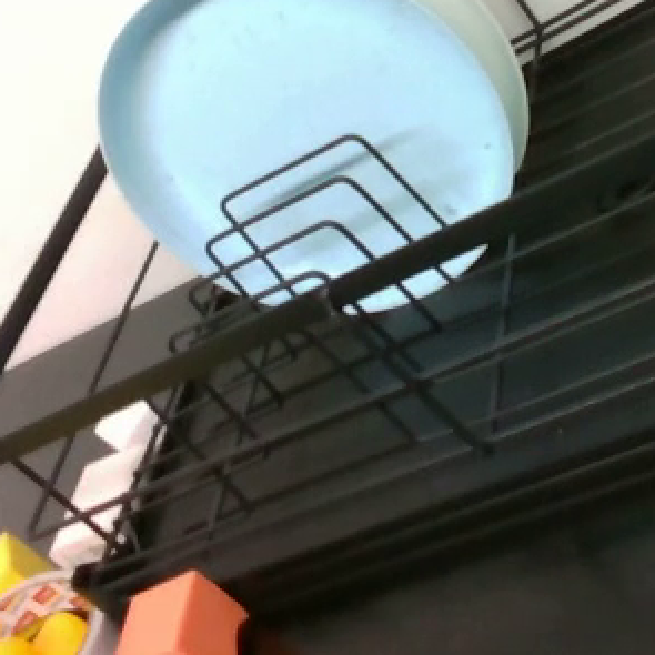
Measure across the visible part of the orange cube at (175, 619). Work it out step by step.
Actual span ≈ 4.9 cm
Edge pixels: (125, 619), (245, 619)
Span in the image = 245 - 125 = 120 px
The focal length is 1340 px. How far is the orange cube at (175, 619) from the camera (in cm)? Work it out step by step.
Depth = focal length * actual span / span in the image = 1340 * 4.9 / 120 = 54.7 cm
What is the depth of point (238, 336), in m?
0.481
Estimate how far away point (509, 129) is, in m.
0.586
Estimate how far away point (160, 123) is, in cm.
61.9
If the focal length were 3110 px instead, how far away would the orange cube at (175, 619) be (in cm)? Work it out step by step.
Depth = focal length * actual span / span in the image = 3110 * 4.9 / 120 = 127.0 cm
